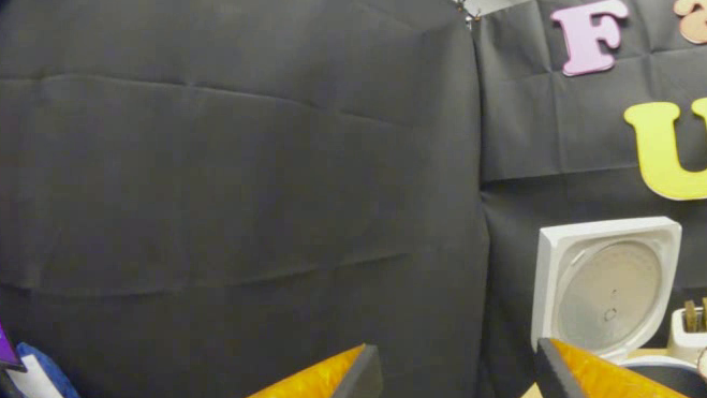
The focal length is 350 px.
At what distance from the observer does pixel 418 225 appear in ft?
3.264

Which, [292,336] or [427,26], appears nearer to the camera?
[292,336]

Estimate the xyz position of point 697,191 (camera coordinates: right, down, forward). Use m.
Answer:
(0.896, -0.023, 0.563)

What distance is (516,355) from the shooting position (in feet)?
3.213

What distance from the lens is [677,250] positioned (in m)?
0.352

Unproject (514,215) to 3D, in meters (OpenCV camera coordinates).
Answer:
(0.536, 0.063, 1.057)

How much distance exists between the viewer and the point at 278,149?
751 mm

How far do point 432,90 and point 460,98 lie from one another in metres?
0.162

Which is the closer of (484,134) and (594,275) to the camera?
(594,275)

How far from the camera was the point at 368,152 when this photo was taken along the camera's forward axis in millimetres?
911

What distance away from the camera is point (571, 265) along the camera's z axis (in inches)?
14.98

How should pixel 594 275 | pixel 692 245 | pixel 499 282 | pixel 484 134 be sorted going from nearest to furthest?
pixel 594 275
pixel 692 245
pixel 499 282
pixel 484 134

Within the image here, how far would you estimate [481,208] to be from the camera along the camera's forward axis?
1192 millimetres

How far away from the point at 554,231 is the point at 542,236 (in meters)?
0.019

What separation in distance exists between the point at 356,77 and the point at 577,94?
2.385 ft

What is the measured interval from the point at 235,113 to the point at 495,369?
1.234m

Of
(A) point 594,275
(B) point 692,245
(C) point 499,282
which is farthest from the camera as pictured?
(C) point 499,282

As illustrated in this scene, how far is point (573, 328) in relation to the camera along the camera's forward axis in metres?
0.397

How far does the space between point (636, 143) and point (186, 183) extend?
115.6cm

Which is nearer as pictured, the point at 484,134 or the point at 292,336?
the point at 292,336

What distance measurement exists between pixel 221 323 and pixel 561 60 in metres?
1.357

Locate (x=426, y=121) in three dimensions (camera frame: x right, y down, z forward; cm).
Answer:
(22.9, -28.6, 106.8)

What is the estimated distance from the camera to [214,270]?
2.094 feet
